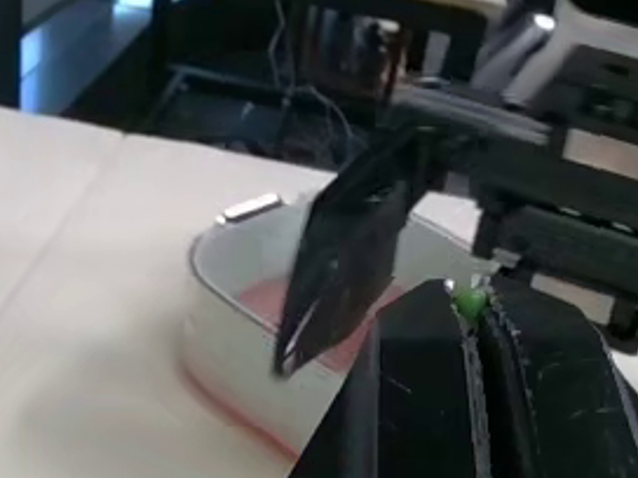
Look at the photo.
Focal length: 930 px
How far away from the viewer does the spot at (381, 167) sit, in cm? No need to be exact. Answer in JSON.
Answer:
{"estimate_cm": 18}
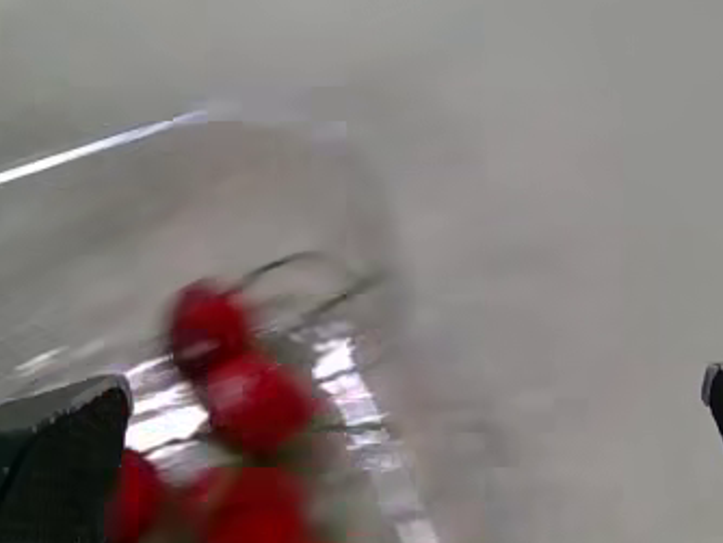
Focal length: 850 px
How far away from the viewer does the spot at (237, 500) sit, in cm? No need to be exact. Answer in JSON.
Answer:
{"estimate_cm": 23}
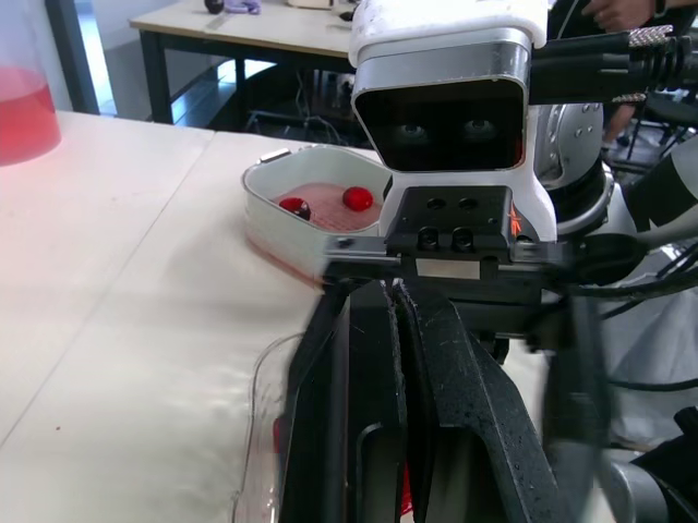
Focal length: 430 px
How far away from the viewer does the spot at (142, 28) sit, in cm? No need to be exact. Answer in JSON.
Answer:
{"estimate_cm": 108}
